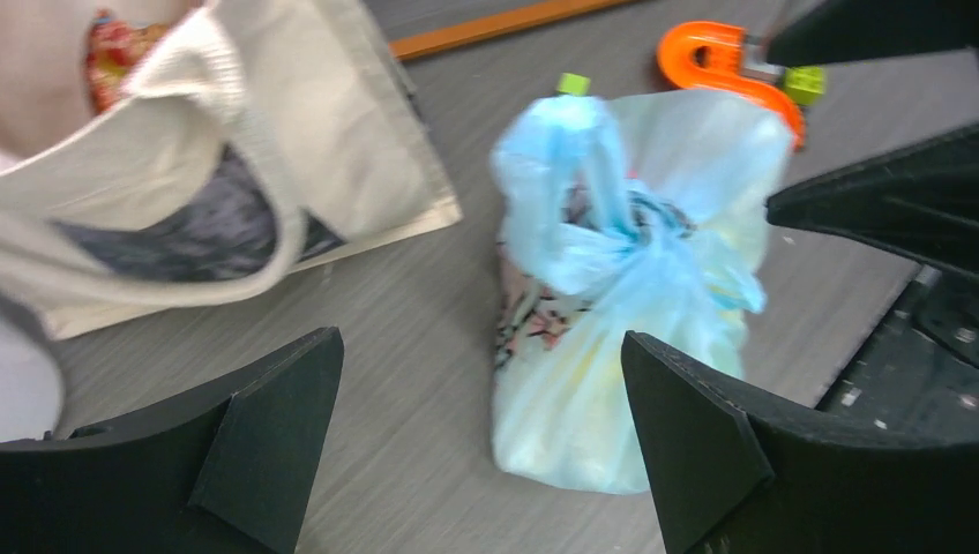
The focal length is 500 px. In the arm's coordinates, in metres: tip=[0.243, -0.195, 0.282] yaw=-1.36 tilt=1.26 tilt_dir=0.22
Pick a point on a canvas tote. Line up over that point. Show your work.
Canvas tote: pixel (260, 149)
Going straight down, the gripper lands at: (491, 429)
Gap right in the picture ≈ -0.093 m
Gap up in the picture ≈ 0.090 m
Picture right, in the arm's axes = (cos(yaw), sin(yaw)) = (cos(-1.36), sin(-1.36)) = (0.209, -0.978)
Picture up, in the arm's axes = (-sin(yaw), cos(yaw)) = (0.978, 0.209)
Move = gap right * picture right + gap up * picture up = -0.093 * (0.209, -0.978) + 0.090 * (0.978, 0.209) = (0.069, 0.110) m
Goal = tip + move = (0.243, -0.195) + (0.069, 0.110) = (0.312, -0.085) m
Distance to move = sqrt(0.069^2 + 0.110^2) = 0.130 m
Lined up already (within 0.02 m)? 0.130 >= 0.02, so no
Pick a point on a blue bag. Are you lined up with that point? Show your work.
Blue bag: pixel (627, 239)
Going straight down, the gripper lands at: (491, 429)
Gap right in the picture ≈ 0.071 m
Gap up in the picture ≈ 0.074 m
Picture right, in the arm's axes = (cos(yaw), sin(yaw)) = (cos(-1.36), sin(-1.36)) = (0.209, -0.978)
Picture up, in the arm's axes = (-sin(yaw), cos(yaw)) = (0.978, 0.209)
Move = gap right * picture right + gap up * picture up = 0.071 * (0.209, -0.978) + 0.074 * (0.978, 0.209) = (0.087, -0.054) m
Goal = tip + move = (0.243, -0.195) + (0.087, -0.054) = (0.330, -0.249) m
Distance to move = sqrt(0.087^2 + (-0.054)^2) = 0.102 m
Lined up (within 0.02 m)? 0.102 >= 0.02, so no
